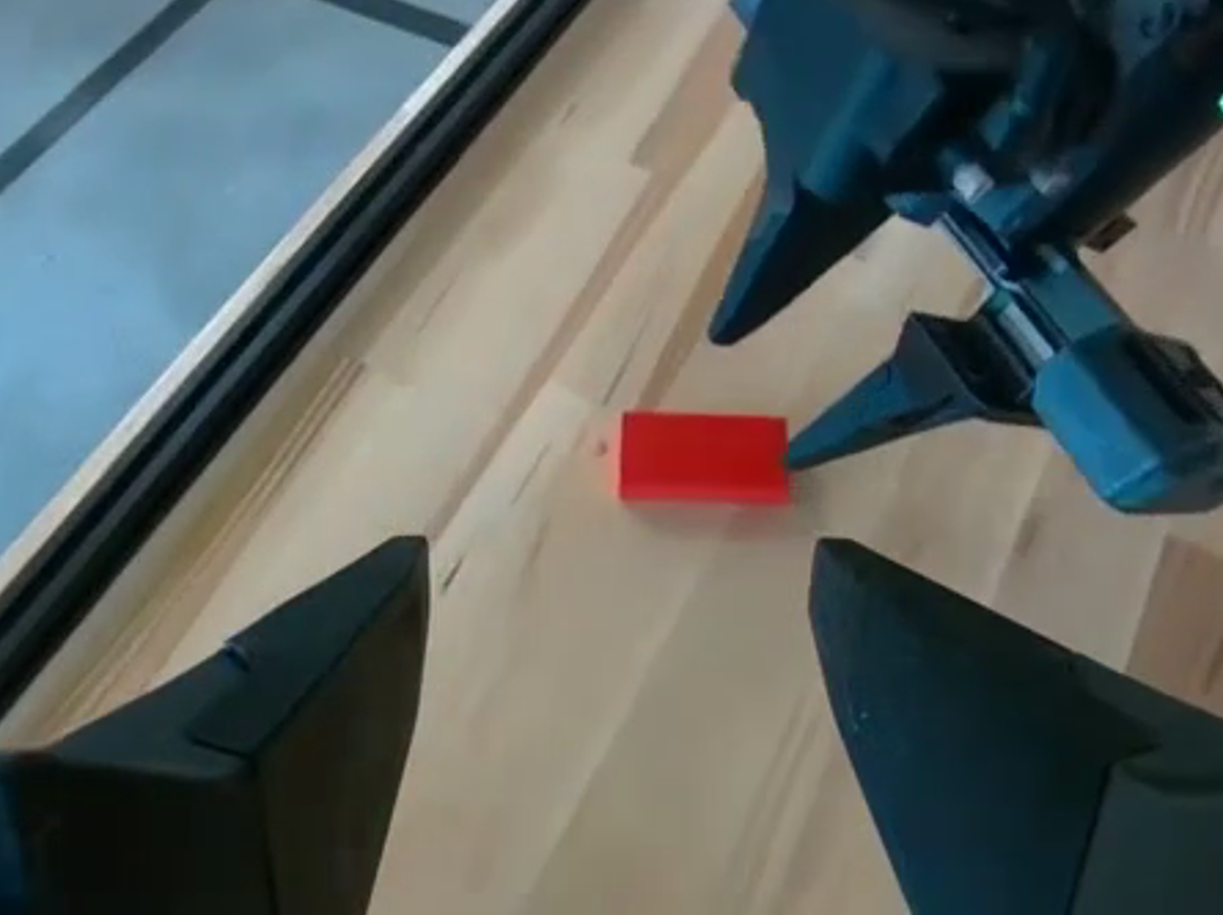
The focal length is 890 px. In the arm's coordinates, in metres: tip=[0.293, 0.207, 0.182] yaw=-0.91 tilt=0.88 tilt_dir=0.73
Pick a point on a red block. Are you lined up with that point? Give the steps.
Red block: at (696, 457)
Going straight down, the gripper lands at: (641, 804)
Error right in the image ≈ 0.026 m
Error up in the image ≈ 0.114 m
Image right, in the arm's axes = (cos(yaw), sin(yaw)) = (cos(-0.91), sin(-0.91)) = (0.614, -0.790)
Image up, in the arm's axes = (-sin(yaw), cos(yaw)) = (0.790, 0.614)
Move = error right · image right + error up · image up = 0.026 · (0.614, -0.790) + 0.114 · (0.790, 0.614) = (0.106, 0.049) m
Goal = tip + move = (0.293, 0.207) + (0.106, 0.049) = (0.399, 0.256) m
Length of the move = √(0.106² + 0.049²) = 0.117 m
Lined up (within 0.02 m)? 0.117 ≥ 0.02, so no
